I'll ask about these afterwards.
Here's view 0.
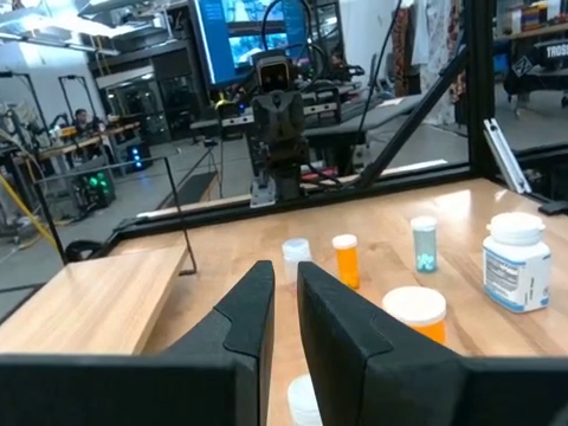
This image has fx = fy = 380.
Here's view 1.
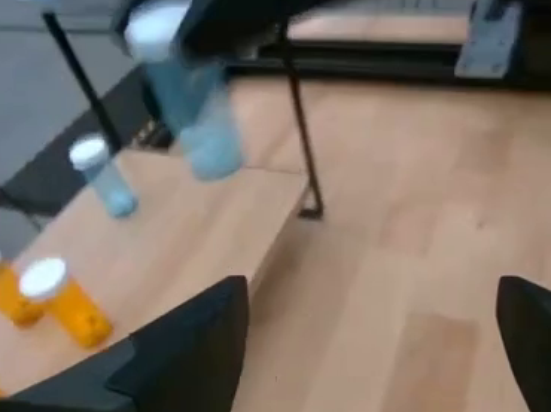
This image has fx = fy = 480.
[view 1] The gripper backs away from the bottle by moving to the right.
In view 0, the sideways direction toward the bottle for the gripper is right.
